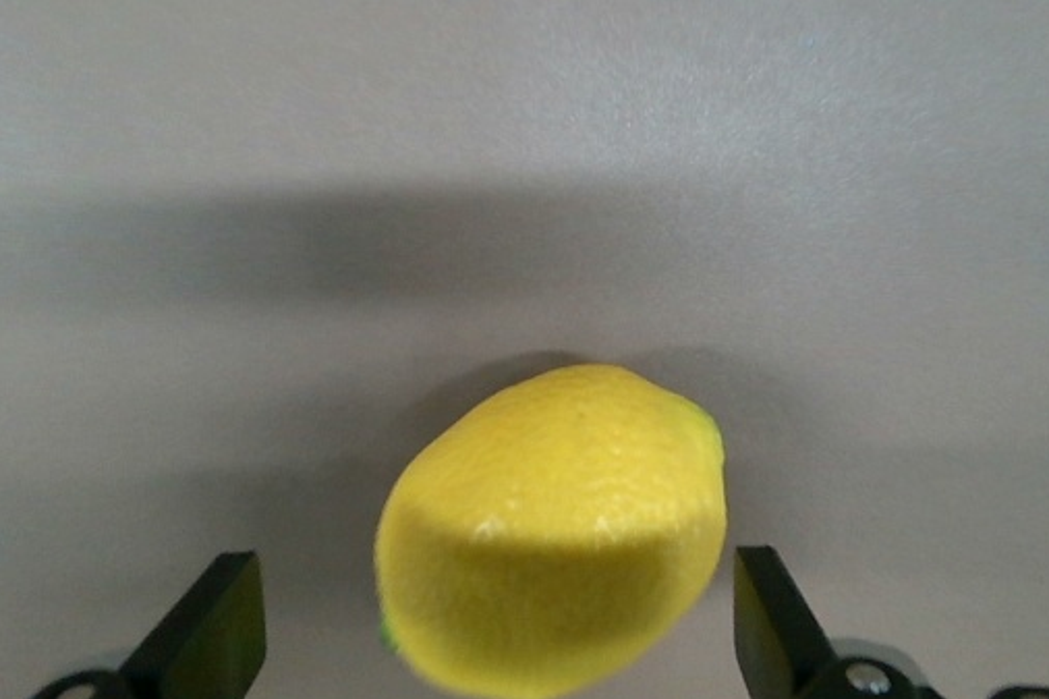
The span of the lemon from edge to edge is 3 inches.
